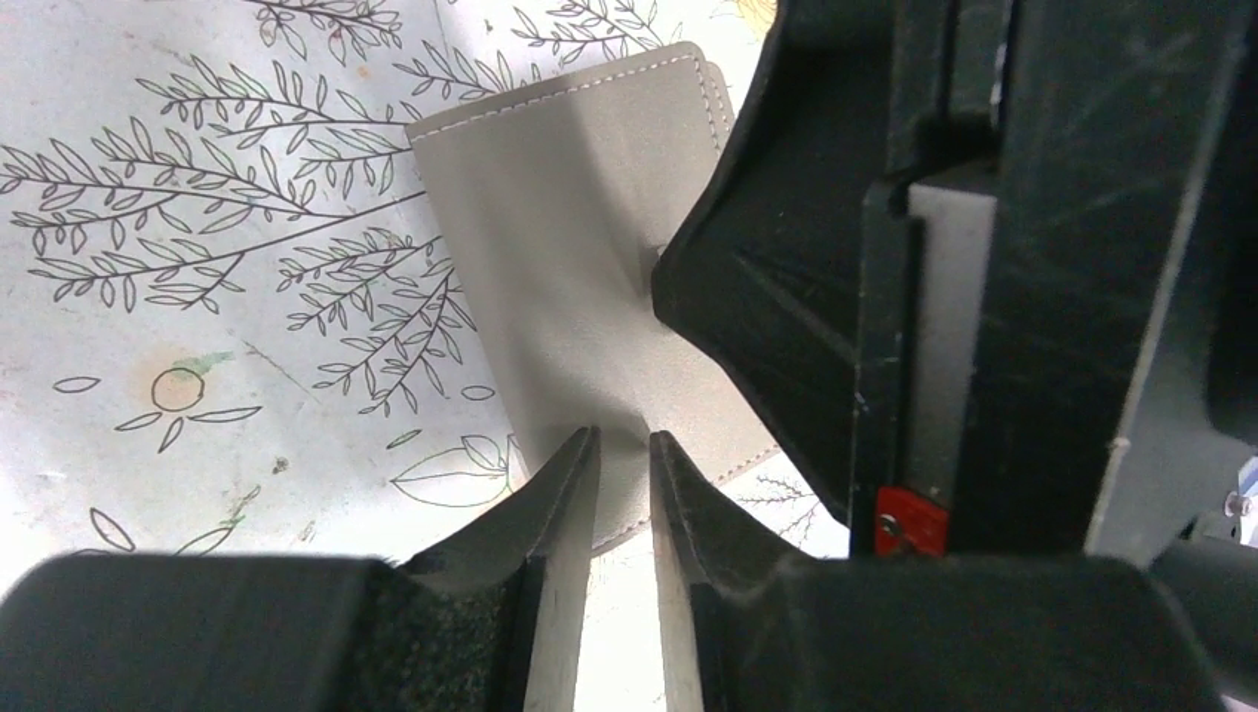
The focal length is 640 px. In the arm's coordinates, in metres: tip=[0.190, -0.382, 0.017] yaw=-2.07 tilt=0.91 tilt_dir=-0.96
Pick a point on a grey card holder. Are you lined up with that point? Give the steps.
Grey card holder: pixel (565, 166)
Where the gripper would land, going straight down: (603, 435)
Gap right in the image ~ -0.011 m
Gap up in the image ~ 0.064 m
Image right, in the arm's axes = (cos(yaw), sin(yaw)) = (cos(-2.07), sin(-2.07)) = (-0.479, -0.878)
Image up, in the arm's axes = (-sin(yaw), cos(yaw)) = (0.878, -0.479)
Move = gap right * image right + gap up * image up = -0.011 * (-0.479, -0.878) + 0.064 * (0.878, -0.479) = (0.061, -0.021) m
Target = tip + move = (0.190, -0.382) + (0.061, -0.021) = (0.251, -0.403) m
Distance to move = sqrt(0.061**2 + (-0.021)**2) = 0.065 m
Lined up (within 0.02 m)? 0.065 >= 0.02, so no
